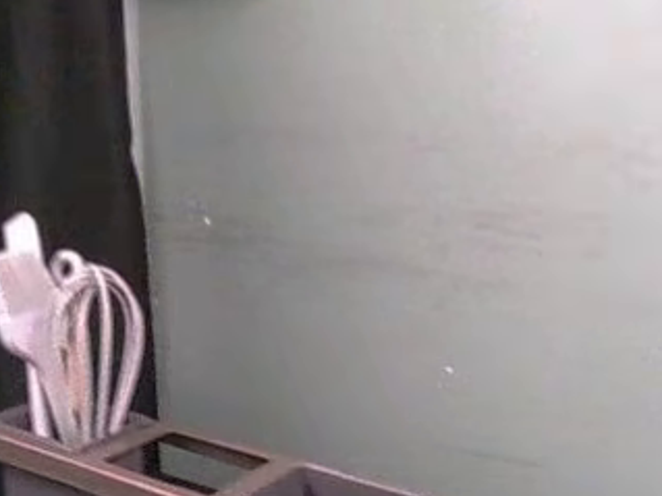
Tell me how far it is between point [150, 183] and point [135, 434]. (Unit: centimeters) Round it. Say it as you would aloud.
Seventy centimetres

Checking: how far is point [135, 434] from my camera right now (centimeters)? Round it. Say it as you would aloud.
Thirty-eight centimetres

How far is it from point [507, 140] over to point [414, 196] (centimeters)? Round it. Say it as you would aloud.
Eleven centimetres

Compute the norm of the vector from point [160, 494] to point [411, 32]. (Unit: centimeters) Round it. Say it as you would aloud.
Sixty-three centimetres

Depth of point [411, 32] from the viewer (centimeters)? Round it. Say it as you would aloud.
Eighty-five centimetres

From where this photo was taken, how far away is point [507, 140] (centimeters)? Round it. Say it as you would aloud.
Eighty-two centimetres

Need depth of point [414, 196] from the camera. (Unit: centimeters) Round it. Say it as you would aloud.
Eighty-eight centimetres

